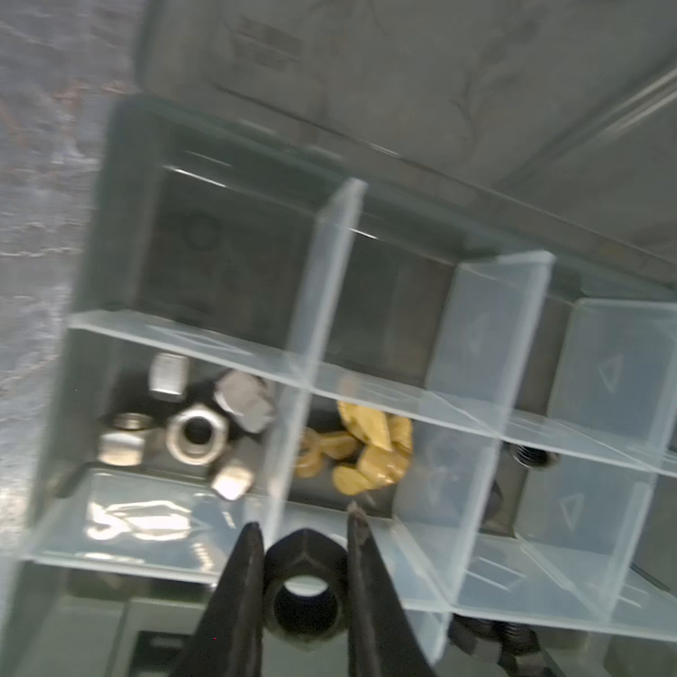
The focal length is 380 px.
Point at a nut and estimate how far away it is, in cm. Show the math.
Pixel: (193, 452)
Edges: (166, 431), (227, 437)
Size in pixels = sqrt((227 - 166)^2 + (437 - 431)^2) = 61 px
Physical size: about 2.5 cm
Distance from the camera = focal length * physical size / size in pixels = 380 * 2.5 / 61 = 15.6 cm
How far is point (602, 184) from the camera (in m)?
0.200
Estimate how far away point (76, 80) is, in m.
0.152
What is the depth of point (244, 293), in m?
0.170
